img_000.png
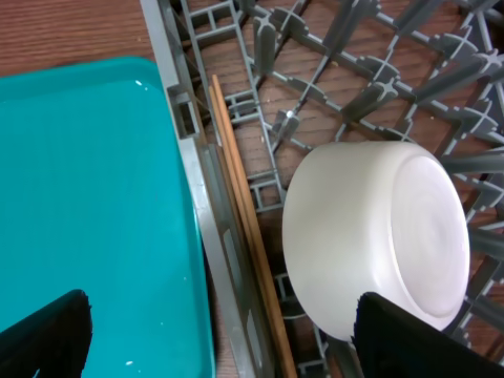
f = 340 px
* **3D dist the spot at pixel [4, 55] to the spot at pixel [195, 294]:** 270 mm
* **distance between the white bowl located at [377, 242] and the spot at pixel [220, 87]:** 178 mm
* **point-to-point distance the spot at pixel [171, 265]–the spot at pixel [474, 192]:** 236 mm
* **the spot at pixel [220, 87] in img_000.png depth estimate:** 272 mm
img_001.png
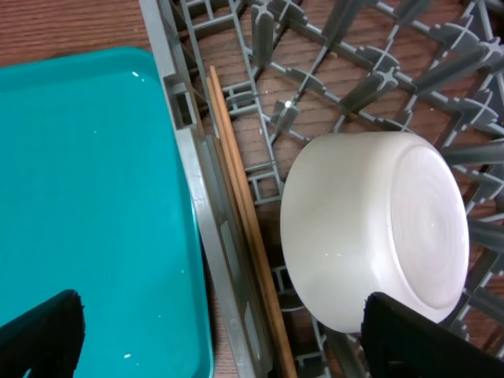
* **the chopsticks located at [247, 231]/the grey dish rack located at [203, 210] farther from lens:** the chopsticks
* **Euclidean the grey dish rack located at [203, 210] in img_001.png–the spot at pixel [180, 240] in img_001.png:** 111 mm
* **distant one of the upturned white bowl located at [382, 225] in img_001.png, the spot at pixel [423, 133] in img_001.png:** the spot at pixel [423, 133] in img_001.png
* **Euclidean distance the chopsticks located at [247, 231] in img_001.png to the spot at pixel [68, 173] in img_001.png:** 163 mm
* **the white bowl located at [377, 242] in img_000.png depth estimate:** 151 mm
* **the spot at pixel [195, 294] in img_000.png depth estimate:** 280 mm
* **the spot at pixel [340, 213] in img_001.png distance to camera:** 155 mm
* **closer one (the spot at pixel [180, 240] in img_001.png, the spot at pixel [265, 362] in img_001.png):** the spot at pixel [265, 362] in img_001.png
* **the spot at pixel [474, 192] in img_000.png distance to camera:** 258 mm
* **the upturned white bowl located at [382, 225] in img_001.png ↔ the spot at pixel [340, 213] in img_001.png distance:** 18 mm
